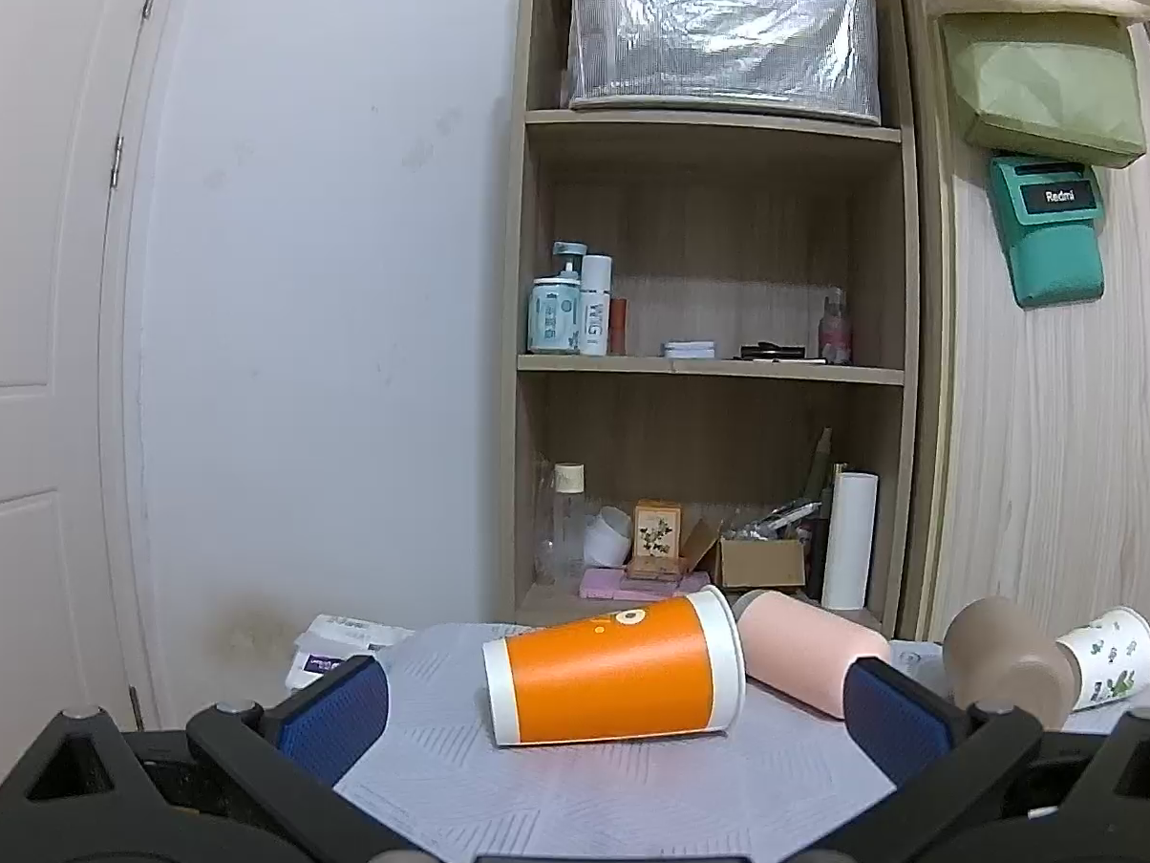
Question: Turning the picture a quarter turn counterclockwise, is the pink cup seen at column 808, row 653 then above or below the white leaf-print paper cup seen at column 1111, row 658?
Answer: below

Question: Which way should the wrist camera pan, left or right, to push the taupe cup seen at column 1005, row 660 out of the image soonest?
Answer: left

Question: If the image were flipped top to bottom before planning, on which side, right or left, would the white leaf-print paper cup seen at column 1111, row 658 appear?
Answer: right

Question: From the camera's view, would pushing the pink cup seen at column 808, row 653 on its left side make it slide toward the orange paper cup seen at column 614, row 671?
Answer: no

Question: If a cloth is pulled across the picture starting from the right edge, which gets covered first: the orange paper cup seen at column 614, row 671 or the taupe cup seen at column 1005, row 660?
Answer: the taupe cup

